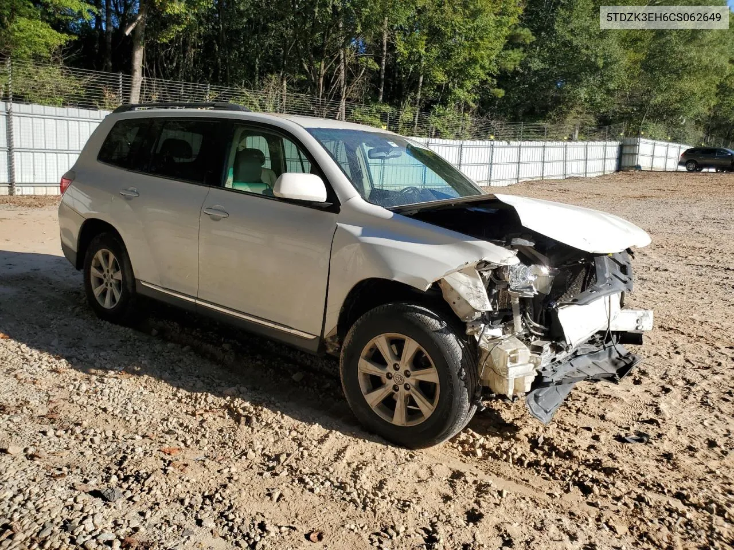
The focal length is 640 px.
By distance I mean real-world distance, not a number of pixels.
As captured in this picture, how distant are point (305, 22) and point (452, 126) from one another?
1128 centimetres

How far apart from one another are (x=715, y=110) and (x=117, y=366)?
81545mm

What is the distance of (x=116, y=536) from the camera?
8.89ft

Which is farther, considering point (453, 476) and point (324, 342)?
point (324, 342)

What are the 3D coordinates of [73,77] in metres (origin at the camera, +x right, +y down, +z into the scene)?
(-8.70, -5.86, 18.97)

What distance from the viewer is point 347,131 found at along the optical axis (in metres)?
4.64

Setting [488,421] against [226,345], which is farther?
[226,345]

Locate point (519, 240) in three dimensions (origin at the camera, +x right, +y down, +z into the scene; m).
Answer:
(0.85, -0.19, 3.55)

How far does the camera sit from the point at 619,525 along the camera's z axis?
2996 mm

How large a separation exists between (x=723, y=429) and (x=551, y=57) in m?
48.5

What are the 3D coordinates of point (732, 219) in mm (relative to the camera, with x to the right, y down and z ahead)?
(9303, -1423, 16281)

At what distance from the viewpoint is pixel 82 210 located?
5617 mm

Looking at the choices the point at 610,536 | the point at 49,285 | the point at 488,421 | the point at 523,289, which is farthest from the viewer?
the point at 49,285

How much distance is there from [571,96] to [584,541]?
1929 inches

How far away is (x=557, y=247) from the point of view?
12.5ft

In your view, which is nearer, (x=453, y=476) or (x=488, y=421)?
(x=453, y=476)

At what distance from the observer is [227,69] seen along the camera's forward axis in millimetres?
38812

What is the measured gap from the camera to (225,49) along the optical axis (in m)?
38.8

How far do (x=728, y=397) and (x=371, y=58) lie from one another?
34.2 m

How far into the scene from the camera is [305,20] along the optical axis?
111 ft

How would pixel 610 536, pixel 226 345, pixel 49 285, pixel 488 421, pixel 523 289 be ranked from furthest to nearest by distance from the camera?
pixel 49 285, pixel 226 345, pixel 488 421, pixel 523 289, pixel 610 536

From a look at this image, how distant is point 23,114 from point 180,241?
14.7 metres

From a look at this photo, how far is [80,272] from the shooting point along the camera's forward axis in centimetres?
759
